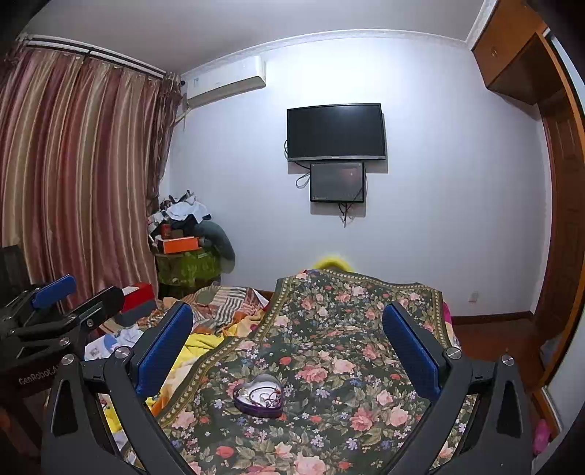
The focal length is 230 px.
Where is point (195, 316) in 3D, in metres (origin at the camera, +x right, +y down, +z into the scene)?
(-0.420, 0.349, 0.960)

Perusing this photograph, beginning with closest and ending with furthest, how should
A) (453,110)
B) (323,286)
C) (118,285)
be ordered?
(323,286), (453,110), (118,285)

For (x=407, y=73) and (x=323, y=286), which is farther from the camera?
(x=407, y=73)

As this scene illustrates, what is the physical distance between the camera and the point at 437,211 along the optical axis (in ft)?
4.33

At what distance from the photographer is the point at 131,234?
153.8 cm

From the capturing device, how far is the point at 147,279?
159.7 cm

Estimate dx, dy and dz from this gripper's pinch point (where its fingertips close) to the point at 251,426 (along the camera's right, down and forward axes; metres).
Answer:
(-0.058, 0.280, 0.157)

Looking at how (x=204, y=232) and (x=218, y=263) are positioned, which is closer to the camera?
(x=204, y=232)

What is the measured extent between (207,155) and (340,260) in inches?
57.23

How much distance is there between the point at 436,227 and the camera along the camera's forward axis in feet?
4.40

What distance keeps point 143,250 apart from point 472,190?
2.59 metres

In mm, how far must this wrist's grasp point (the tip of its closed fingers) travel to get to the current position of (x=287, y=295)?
749

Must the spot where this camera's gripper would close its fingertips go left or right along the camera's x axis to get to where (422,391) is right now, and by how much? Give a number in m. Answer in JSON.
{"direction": "right", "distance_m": 0.056}

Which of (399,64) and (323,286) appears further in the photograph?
(399,64)

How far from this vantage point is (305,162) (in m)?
1.58

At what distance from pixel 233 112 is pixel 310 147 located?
0.81 metres

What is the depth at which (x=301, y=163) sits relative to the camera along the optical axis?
1597 millimetres

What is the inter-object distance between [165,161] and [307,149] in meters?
1.44

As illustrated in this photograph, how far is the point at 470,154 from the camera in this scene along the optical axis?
1148 mm

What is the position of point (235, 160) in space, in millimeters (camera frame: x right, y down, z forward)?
(-414, -674, 1774)

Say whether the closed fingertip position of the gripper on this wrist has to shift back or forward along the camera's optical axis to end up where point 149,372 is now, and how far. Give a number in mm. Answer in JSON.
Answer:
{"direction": "back", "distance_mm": 63}

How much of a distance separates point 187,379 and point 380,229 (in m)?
1.45

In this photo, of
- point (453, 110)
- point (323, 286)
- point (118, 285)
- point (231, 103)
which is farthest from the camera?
point (231, 103)

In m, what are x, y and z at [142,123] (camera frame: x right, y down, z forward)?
(-1.328, -1.101, 1.579)

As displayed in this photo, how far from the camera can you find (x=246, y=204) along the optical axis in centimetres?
179.7

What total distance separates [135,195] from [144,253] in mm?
500

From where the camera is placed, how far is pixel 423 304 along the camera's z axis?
0.77 meters
